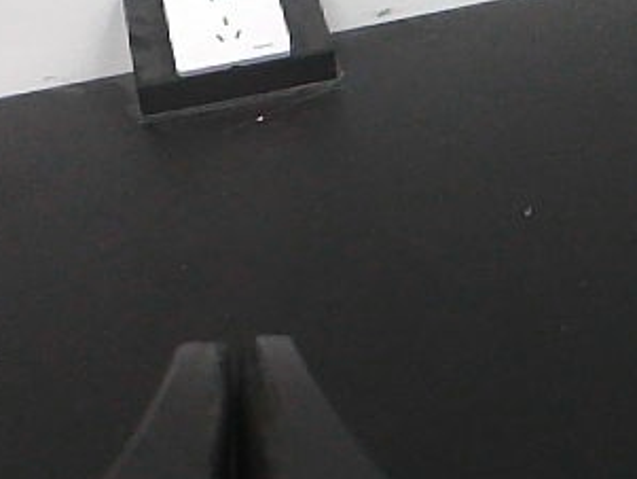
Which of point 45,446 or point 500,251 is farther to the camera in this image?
point 500,251

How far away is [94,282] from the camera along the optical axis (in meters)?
0.570

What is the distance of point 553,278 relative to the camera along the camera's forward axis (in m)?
0.525

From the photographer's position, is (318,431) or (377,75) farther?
(377,75)

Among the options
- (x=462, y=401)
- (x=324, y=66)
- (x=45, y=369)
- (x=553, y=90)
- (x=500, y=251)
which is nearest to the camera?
(x=462, y=401)

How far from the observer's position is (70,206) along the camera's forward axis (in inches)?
25.31

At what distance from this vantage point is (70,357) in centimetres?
51.8

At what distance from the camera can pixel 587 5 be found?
79.8cm

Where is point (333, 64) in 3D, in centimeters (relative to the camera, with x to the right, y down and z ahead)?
(1.1, -12.6, 74.2)

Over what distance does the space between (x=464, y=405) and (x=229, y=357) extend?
1.183 ft

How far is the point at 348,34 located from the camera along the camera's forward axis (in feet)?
2.682

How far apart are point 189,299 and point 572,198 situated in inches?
8.51

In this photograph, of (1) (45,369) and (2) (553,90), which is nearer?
(1) (45,369)

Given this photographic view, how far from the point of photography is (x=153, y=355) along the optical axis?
0.512m

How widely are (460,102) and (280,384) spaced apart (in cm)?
60.3

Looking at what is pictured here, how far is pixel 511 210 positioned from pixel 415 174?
0.227 ft

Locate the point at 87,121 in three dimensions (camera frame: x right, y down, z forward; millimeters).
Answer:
(-167, -85, 739)

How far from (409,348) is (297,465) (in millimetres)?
407

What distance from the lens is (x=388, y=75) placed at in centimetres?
74.2

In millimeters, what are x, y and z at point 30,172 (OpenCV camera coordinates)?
(-194, -45, 688)

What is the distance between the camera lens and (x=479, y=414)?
45.4cm

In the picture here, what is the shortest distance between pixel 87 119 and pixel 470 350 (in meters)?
0.374

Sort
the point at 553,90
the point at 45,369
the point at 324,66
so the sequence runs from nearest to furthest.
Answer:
the point at 45,369
the point at 553,90
the point at 324,66
